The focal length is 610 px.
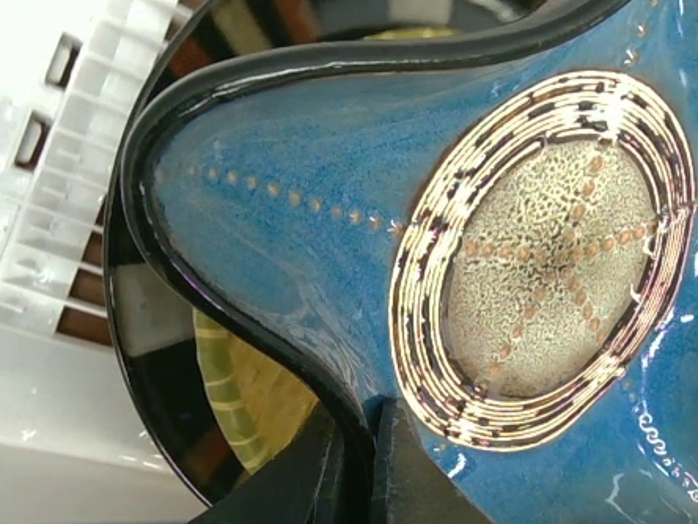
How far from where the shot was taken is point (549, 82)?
138 mm

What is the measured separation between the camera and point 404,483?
8.7 centimetres

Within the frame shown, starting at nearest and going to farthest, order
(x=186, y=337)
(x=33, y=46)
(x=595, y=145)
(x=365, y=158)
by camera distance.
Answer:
1. (x=365, y=158)
2. (x=595, y=145)
3. (x=186, y=337)
4. (x=33, y=46)

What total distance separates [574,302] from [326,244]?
0.080 meters

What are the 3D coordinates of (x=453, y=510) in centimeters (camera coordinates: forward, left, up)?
(7.7, -1.4, -3.2)

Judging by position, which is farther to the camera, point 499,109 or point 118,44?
point 118,44

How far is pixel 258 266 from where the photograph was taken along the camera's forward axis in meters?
0.121

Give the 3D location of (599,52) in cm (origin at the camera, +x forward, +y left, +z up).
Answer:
(14.0, -5.8, 4.8)

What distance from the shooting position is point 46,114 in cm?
23.2

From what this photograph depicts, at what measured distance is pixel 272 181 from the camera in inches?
4.75

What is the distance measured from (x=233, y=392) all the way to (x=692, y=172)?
146mm

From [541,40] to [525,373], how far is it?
0.289ft

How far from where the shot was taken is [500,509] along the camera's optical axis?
0.170 metres

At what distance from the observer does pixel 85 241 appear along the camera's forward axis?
239mm

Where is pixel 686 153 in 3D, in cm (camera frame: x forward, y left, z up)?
(16.5, -9.4, 3.0)

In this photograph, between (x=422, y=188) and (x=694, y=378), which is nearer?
(x=422, y=188)

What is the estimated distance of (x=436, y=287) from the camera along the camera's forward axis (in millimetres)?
146

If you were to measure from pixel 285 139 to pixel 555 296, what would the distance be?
0.290 feet

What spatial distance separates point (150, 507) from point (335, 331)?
0.152 m

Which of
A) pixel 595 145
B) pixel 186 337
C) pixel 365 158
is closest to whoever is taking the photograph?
pixel 365 158

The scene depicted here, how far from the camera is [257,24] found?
0.182m

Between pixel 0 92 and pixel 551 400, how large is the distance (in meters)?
0.212
